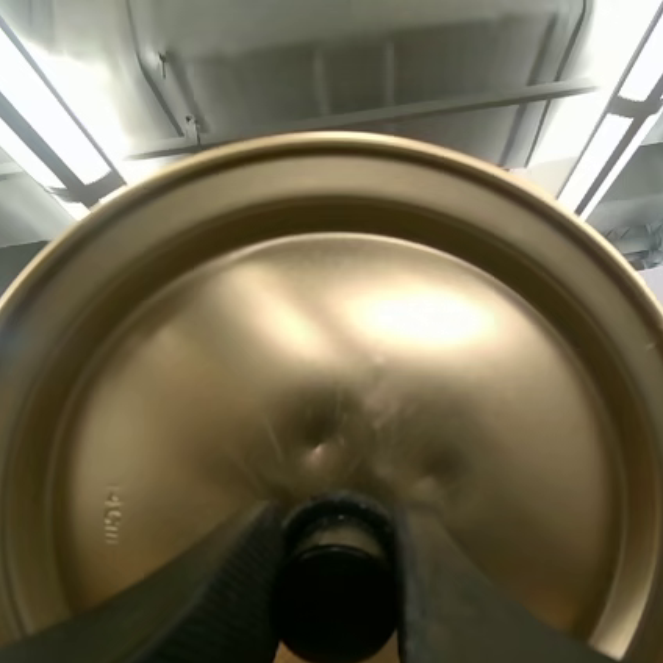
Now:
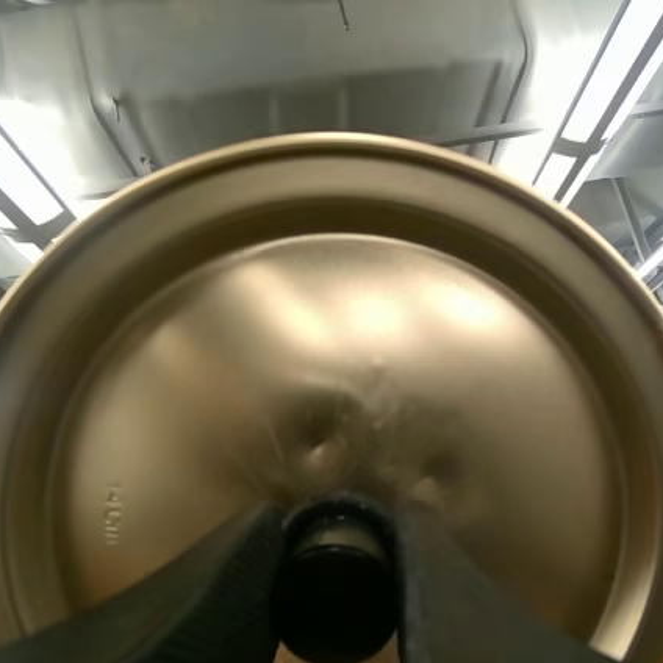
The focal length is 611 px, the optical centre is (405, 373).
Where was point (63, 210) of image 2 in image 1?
[110, 170]
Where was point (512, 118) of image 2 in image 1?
[566, 75]
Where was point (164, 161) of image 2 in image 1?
[208, 123]
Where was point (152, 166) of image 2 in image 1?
[197, 127]
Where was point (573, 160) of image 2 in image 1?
[629, 121]
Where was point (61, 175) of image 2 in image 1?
[109, 135]
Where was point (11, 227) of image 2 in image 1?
[61, 187]
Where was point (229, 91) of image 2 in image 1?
[274, 47]
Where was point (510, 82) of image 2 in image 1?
[566, 35]
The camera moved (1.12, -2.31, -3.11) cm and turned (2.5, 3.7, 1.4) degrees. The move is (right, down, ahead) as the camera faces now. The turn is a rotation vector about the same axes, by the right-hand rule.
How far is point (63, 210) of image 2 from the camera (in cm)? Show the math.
In image 1: (110, 170)
Lens distortion: small
Without the rotation = (110, 170) rotated by (-2.5, -3.7, -1.4) degrees = (59, 201)
Shift in y = 201 - 210 = -9 px, too small to triangulate
Depth ≈ 205.5 cm
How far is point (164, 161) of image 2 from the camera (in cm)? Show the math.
In image 1: (208, 123)
Lens distortion: small
Without the rotation = (208, 123) rotated by (-2.5, -3.7, -1.4) degrees = (161, 154)
Shift in y = 154 - 161 = -7 px, too small to triangulate
Depth ≈ 214.5 cm
